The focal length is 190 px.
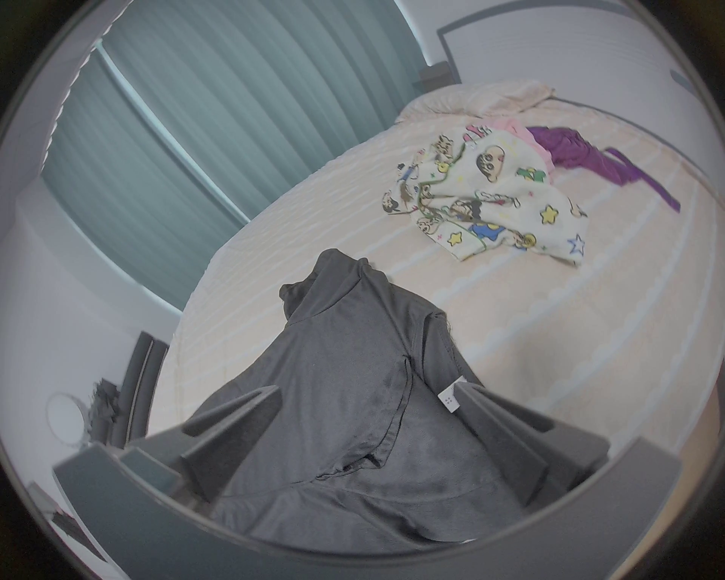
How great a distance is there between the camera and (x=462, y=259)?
236mm

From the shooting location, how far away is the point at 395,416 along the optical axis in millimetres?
173

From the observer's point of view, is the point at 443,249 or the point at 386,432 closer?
the point at 386,432

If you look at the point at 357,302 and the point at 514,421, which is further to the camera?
the point at 357,302

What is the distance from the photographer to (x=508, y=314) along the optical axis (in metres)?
0.18

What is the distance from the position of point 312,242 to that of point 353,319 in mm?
284

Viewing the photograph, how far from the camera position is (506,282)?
19.4 centimetres

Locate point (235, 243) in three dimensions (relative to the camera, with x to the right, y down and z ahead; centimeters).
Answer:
(-73.3, -26.9, 99.5)

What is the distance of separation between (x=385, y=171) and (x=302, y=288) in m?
0.43

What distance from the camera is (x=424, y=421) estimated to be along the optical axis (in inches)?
6.18

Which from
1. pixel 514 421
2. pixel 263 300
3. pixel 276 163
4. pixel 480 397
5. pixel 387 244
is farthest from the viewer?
pixel 276 163

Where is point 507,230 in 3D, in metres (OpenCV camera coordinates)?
(0.181, -0.075, 0.203)

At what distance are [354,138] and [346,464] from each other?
1.62 m

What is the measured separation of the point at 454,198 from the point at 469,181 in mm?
32

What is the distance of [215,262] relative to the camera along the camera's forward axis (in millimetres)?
1039

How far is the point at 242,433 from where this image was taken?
0.06 metres

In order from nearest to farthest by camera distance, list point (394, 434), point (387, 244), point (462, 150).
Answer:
point (394, 434) → point (462, 150) → point (387, 244)

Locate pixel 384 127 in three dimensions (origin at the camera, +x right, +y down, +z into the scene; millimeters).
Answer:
(165, -1174, 1155)

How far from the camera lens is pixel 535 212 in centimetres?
18.0

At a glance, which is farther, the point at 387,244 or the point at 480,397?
the point at 387,244

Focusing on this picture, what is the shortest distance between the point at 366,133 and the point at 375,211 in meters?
1.21

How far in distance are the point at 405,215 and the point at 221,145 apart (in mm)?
1493

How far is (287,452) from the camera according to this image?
0.635 feet
